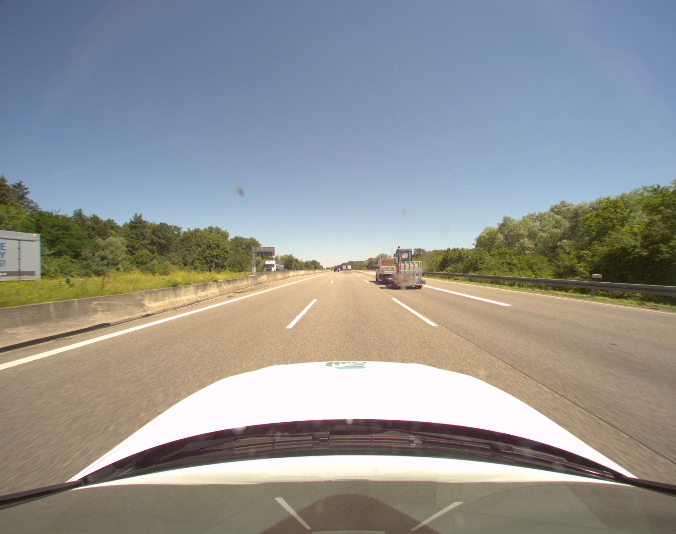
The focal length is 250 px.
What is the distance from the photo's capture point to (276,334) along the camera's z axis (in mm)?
5765

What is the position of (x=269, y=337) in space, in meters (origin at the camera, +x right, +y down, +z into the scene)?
(-1.60, 1.55, 5.55)

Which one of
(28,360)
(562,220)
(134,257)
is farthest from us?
(134,257)

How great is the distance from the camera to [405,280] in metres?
15.6

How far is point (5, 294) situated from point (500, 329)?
10989 mm

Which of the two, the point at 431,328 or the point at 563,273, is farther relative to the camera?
the point at 563,273

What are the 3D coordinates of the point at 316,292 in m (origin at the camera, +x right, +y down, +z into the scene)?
(-1.63, 1.63, 15.47)

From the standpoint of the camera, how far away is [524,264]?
24257 mm

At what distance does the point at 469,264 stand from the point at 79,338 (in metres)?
31.1

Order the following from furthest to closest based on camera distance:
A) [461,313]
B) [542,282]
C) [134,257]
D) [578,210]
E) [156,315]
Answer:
1. [134,257]
2. [578,210]
3. [542,282]
4. [156,315]
5. [461,313]

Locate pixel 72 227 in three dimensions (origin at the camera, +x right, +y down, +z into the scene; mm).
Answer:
(-39377, -5417, 36846)

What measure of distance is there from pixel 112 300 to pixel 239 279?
11.8 metres

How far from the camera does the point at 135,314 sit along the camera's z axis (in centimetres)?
802

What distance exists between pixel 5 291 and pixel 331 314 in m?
7.56

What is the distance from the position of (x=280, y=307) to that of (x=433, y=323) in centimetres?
595

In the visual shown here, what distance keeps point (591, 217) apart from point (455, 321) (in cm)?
1758

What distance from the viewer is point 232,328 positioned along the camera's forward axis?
6.39 metres

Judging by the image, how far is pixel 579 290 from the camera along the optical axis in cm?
1345

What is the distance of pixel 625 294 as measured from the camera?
11.1 m

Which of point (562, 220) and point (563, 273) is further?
point (562, 220)

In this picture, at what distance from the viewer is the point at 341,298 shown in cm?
1218

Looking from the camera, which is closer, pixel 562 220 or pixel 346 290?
pixel 346 290

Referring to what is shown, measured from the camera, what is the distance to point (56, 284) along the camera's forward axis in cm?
774
